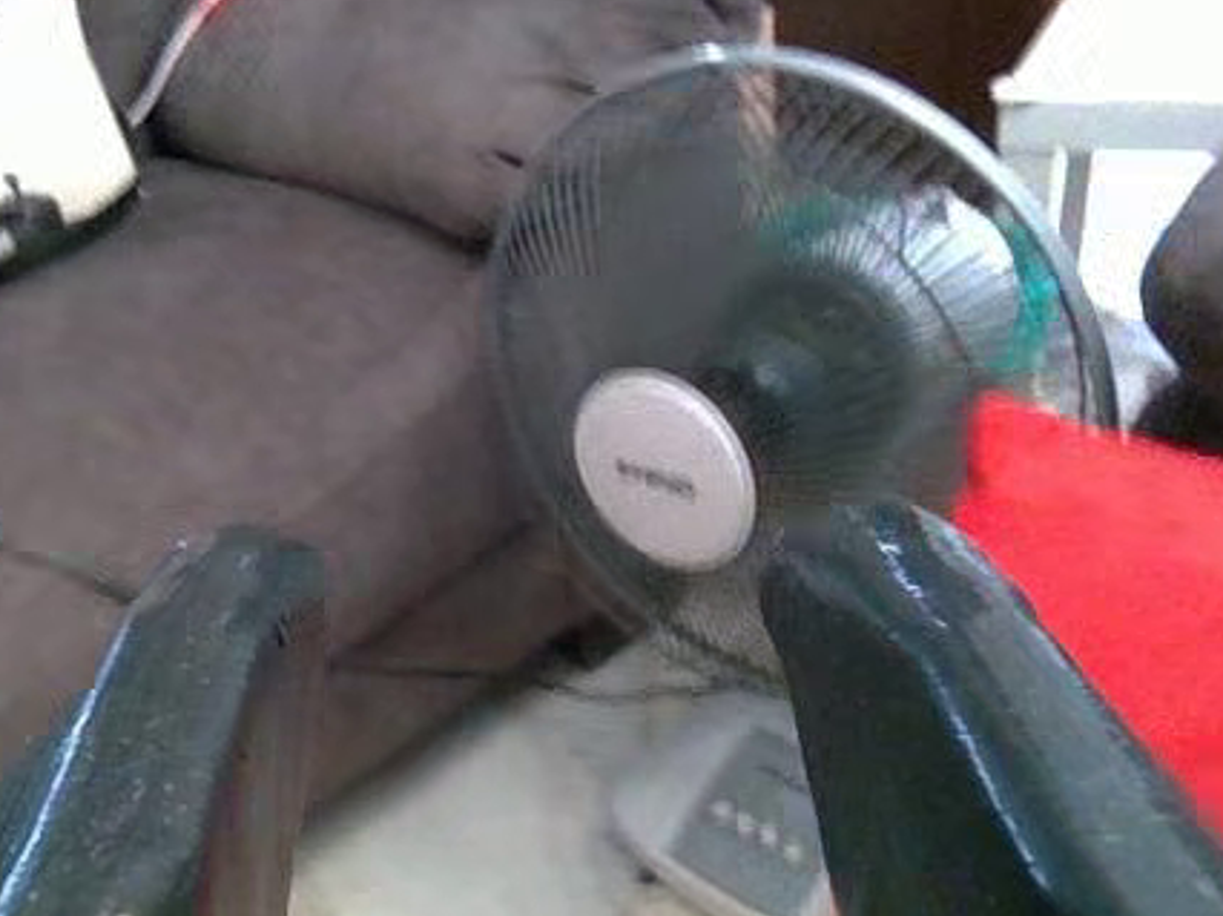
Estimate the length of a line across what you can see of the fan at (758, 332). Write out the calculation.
Real size ≈ 26.6 cm
Edges: (543, 494), (992, 158)
Size in the image = √((992 − 543)² + (494 − 158)²) = 561 px
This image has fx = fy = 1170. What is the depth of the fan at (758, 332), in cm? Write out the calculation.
Distance from the camera = focal length × real size / size in the image = 1170 × 26.6 / 561 = 55.5 cm
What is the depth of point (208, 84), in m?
0.924
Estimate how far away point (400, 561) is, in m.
0.725
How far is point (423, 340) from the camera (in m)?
0.698
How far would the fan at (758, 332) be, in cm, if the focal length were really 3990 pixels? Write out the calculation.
Distance from the camera = focal length × real size / size in the image = 3990 × 26.6 / 561 = 189.2 cm
